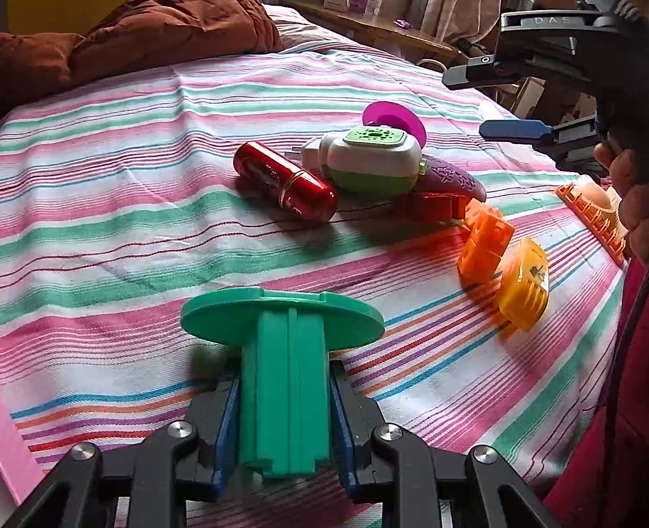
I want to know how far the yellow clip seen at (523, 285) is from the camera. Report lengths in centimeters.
15.7 cm
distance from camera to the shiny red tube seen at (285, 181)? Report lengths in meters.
0.177 m
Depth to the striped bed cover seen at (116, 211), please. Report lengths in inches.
6.1 in
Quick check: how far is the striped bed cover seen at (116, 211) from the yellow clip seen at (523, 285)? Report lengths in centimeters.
23.3 cm
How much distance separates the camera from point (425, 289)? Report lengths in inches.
6.9 in
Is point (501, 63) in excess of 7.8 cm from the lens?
Yes
